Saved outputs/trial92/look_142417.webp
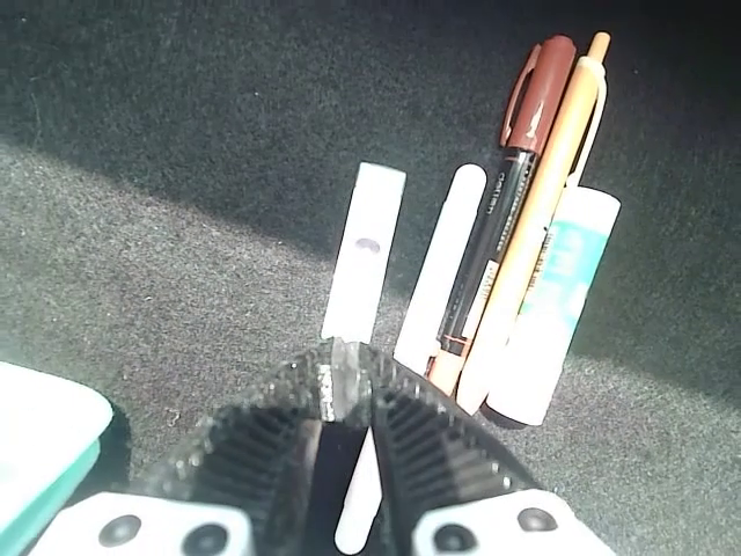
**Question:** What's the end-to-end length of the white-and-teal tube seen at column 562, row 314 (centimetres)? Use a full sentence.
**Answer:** The overall length of the white-and-teal tube seen at column 562, row 314 works out to 8.6 centimetres.

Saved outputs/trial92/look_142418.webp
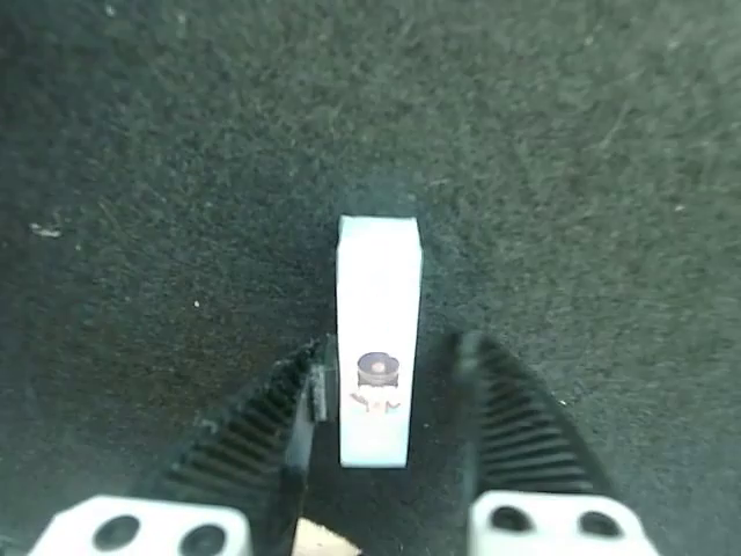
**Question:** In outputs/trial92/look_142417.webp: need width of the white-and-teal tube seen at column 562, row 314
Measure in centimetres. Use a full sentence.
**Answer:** The white-and-teal tube seen at column 562, row 314 is approximately 2.0 centimetres in width.

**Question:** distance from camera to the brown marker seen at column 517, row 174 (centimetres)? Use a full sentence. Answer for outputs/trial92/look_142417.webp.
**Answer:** The range from the camera to the brown marker seen at column 517, row 174 is 18.8 centimetres.

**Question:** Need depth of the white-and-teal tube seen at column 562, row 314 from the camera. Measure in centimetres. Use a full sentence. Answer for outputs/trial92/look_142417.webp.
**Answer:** The depth of the white-and-teal tube seen at column 562, row 314 is 18.5 centimetres.

